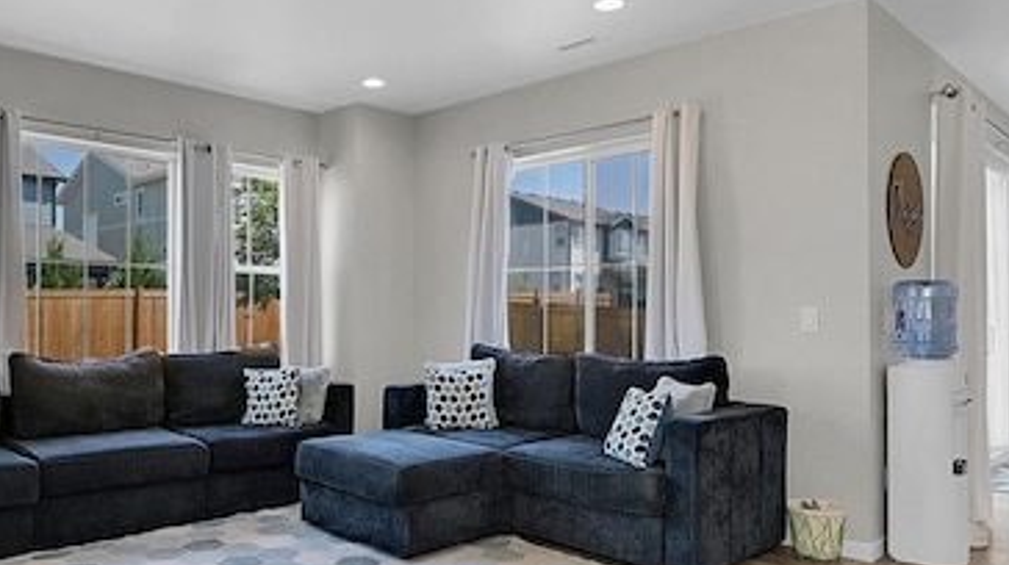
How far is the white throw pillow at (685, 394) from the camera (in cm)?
391.1
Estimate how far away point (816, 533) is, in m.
3.888
